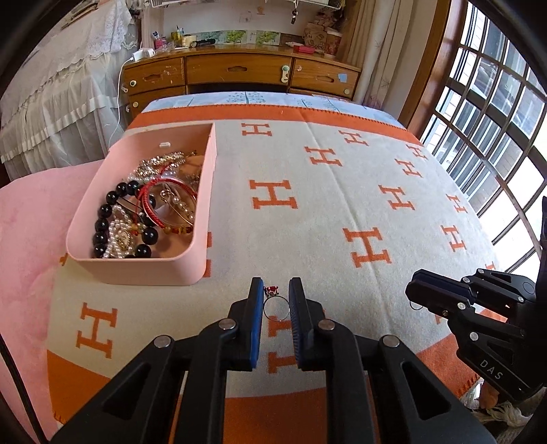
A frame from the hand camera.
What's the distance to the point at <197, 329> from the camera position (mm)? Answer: The point at <197, 329> sits about 138 mm away.
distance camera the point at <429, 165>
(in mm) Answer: Roughly 334 mm from the viewpoint.
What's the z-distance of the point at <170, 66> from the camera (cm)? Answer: Roughly 65.6 cm from the viewpoint.
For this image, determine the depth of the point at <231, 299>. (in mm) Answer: Estimated at 155 mm.
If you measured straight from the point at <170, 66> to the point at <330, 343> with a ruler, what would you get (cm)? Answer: It's about 111.4 cm.
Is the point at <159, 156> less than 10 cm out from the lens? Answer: No.
